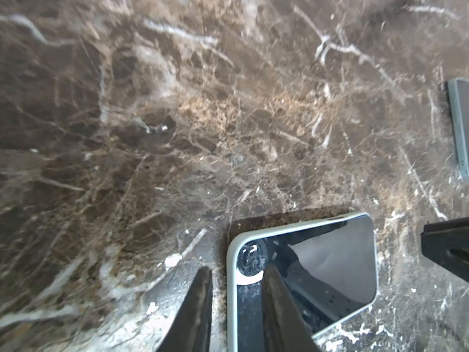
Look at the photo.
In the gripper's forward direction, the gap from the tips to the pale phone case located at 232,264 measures 29 mm.
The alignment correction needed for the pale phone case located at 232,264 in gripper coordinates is 1 mm left and 27 mm down.
